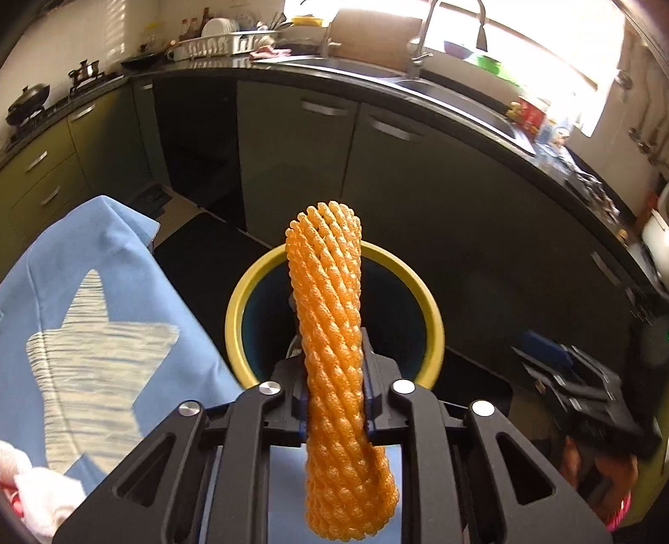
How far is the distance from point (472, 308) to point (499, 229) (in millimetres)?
295

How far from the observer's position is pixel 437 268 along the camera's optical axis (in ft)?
2.264

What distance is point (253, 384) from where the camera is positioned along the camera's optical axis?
208 millimetres

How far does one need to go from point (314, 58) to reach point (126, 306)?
3.242 feet

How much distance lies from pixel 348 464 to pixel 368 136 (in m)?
0.602

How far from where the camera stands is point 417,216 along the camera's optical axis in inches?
24.23

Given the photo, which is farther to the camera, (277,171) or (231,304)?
(277,171)

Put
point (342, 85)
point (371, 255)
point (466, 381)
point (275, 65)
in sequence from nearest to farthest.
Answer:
point (371, 255) < point (342, 85) < point (275, 65) < point (466, 381)

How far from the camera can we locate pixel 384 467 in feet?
0.217

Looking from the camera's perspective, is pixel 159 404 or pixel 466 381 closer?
pixel 159 404

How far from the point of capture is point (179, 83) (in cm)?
65.5

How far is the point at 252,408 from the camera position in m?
0.064

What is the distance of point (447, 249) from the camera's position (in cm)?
63.2

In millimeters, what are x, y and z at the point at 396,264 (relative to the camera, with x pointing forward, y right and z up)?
(323, 77, 9)

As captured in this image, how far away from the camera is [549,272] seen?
48.6 cm

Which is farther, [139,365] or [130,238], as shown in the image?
[130,238]

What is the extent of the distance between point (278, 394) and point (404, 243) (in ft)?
2.190

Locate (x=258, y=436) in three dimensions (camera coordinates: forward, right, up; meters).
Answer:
(0.053, -0.019, -0.041)

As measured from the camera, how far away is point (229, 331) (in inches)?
9.34

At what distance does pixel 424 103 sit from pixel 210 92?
67.0cm

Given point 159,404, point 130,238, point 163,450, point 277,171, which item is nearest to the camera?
point 163,450

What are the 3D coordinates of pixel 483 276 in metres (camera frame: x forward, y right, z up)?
(0.619, 0.397, -0.012)

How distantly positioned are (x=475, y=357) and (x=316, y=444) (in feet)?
3.280
